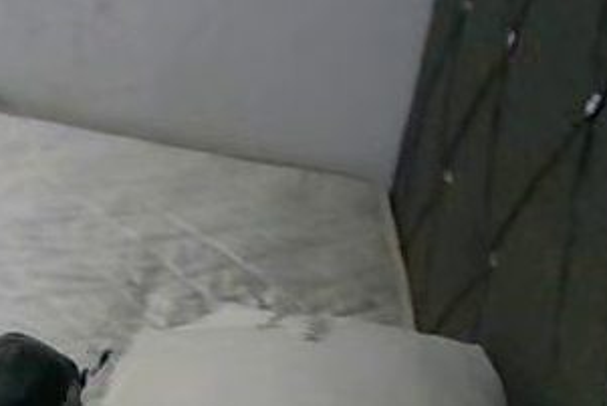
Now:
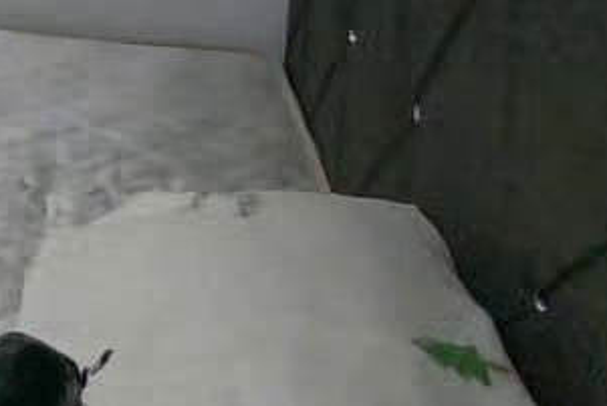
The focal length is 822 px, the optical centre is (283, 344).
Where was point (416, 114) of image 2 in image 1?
[493, 261]
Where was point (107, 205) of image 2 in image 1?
[202, 309]
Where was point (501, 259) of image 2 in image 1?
out of view
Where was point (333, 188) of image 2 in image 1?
[415, 317]
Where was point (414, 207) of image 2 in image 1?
[479, 348]
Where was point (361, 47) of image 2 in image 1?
[455, 191]
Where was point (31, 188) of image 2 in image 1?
[136, 286]
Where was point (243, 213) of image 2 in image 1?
[311, 337]
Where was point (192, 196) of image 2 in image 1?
[269, 316]
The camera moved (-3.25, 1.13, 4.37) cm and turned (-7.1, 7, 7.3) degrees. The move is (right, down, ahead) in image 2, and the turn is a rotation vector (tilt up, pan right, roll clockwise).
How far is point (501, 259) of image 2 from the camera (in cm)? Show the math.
In image 1: out of view, so can't triangulate
Estimated depth ≈ 52.8 cm
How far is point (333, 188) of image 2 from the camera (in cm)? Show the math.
In image 1: (415, 317)
Lens distortion: small
Corrected for the turn = (415, 317) rotated by (7.1, -7, -7.3) degrees = (304, 205)
Parallax in x = 304 - 333 = -29 px
Pixels from centre = 304 - 283 = 21 px
Depth = (focal length * move right - pixels from centre * move ahead) / parallax = (822 * (-3.25) - 21 * 4.37) / (-29) = (-2671.5 - 91.77) / (-29) = -2763.27 / (-29) = 95.3 cm
